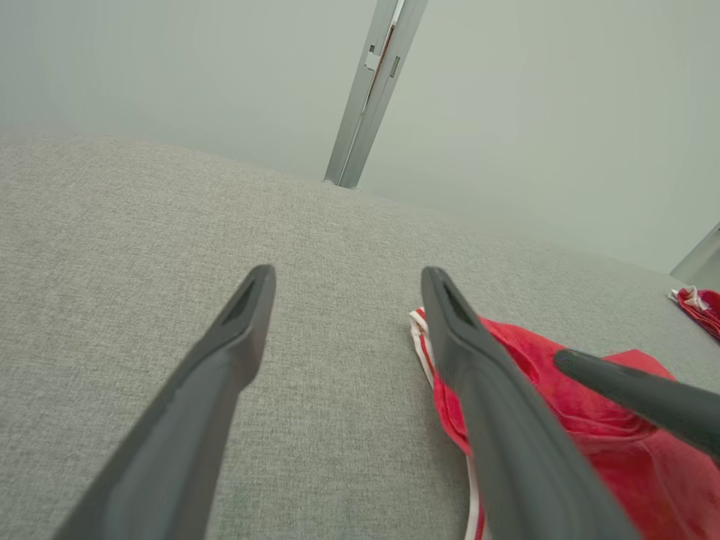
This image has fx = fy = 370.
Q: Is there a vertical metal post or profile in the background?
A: Yes, there is.
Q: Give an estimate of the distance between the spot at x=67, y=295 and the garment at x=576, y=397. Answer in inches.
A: 12.3 in
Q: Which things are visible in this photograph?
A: Gripper fingers, red fabric items, grey textile surface, metal post, pale wall
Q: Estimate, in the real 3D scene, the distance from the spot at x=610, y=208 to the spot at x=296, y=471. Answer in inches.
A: 38.7 in
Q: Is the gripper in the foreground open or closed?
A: The gripper is open.
